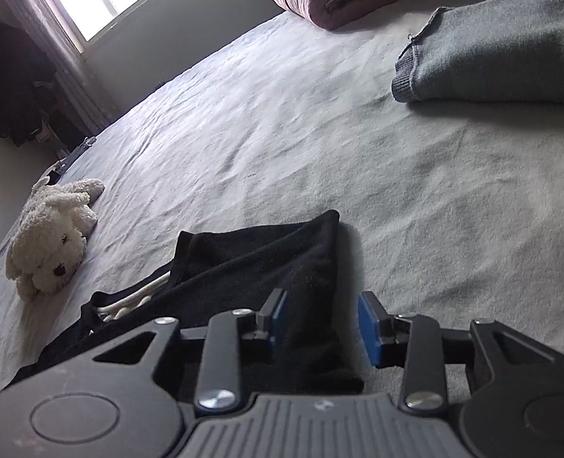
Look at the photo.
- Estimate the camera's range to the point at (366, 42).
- Close to 49.0 cm.
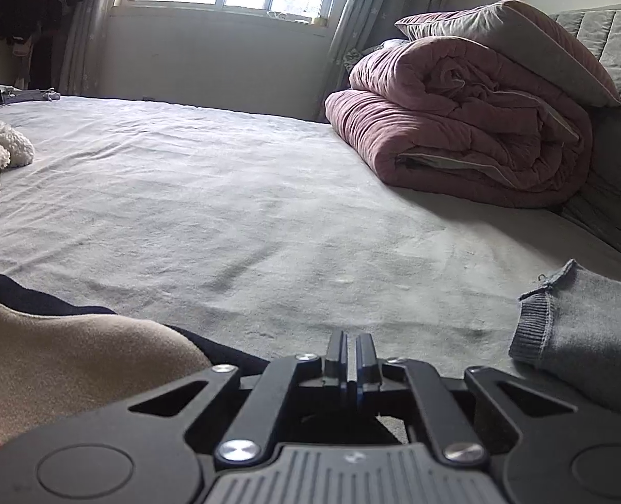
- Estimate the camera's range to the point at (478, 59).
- Close to 61.9 cm.
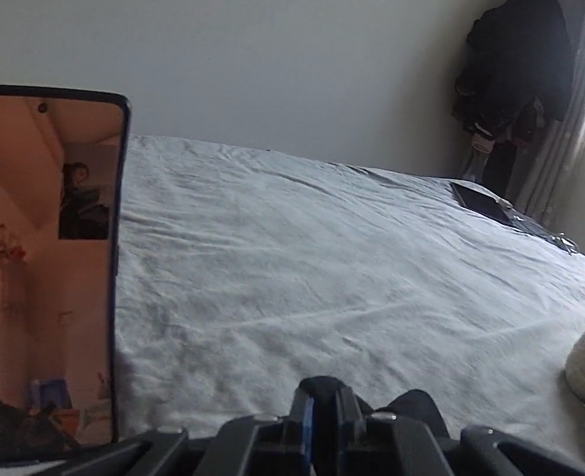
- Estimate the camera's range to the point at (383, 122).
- Close to 196.7 cm.
